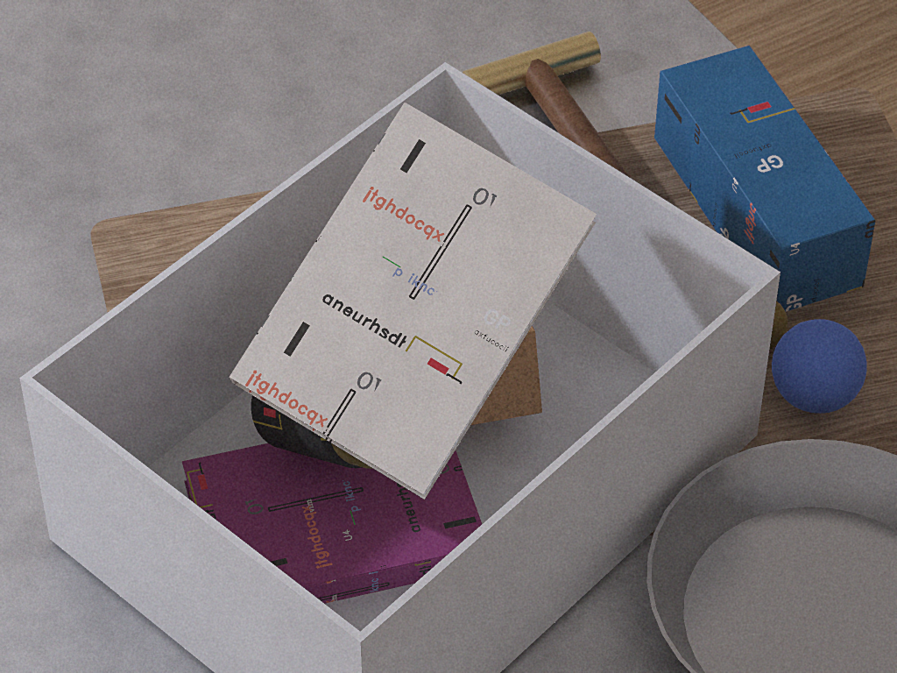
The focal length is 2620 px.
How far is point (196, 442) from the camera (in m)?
1.843
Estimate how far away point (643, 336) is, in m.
1.871
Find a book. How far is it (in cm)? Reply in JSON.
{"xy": [413, 300], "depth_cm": 169.3}
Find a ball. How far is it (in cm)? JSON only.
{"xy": [819, 366], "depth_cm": 181.7}
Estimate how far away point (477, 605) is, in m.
1.632
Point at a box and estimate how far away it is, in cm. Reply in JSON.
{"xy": [763, 175], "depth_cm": 192.0}
